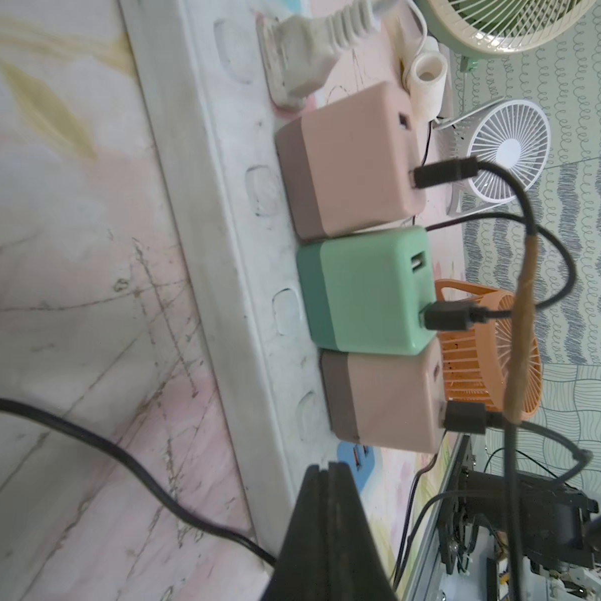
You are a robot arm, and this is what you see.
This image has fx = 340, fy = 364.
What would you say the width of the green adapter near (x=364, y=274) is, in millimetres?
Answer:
50 mm
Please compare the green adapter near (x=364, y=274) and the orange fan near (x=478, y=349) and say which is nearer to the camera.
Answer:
the green adapter
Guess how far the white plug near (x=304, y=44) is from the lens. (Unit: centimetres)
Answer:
12.0 cm
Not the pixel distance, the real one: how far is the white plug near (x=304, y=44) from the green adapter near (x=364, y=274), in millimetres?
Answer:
79 mm
